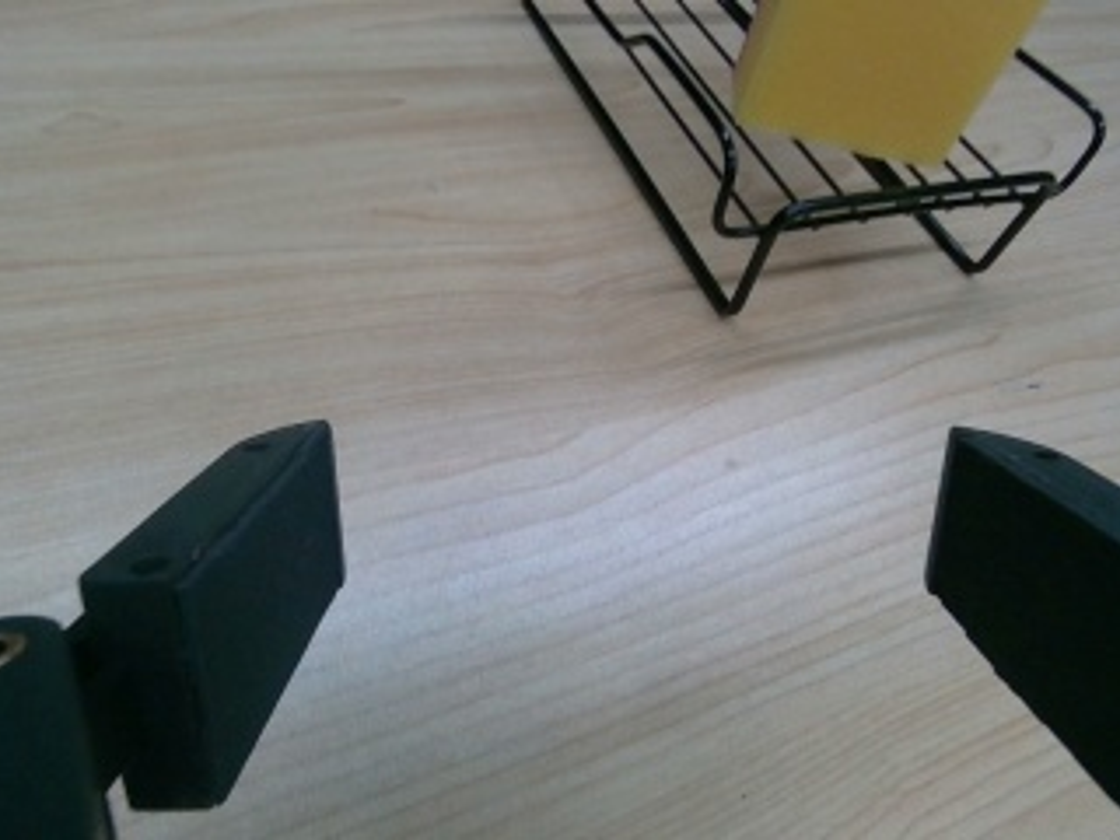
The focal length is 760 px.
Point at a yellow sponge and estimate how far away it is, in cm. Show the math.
Position in the image: (866, 75)
Opposite edges: (736, 82), (992, 82)
Span in pixels = 992 - 736 = 256 px
Actual span: about 7.3 cm
Depth = focal length * actual span / span in pixels = 760 * 7.3 / 256 = 21.7 cm
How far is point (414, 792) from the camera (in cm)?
14.8
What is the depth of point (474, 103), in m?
0.282
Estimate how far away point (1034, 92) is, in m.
0.367
